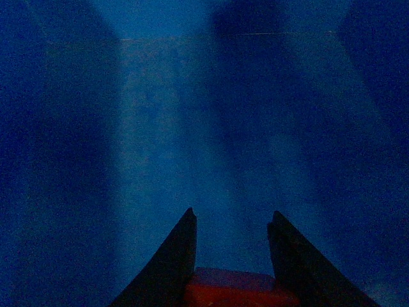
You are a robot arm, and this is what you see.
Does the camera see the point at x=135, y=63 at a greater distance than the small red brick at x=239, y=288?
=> yes
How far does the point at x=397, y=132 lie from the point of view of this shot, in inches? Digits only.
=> 9.0
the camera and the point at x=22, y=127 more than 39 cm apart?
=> no
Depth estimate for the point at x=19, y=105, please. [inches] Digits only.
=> 8.7
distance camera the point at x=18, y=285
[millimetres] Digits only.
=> 170
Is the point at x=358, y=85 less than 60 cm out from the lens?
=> yes
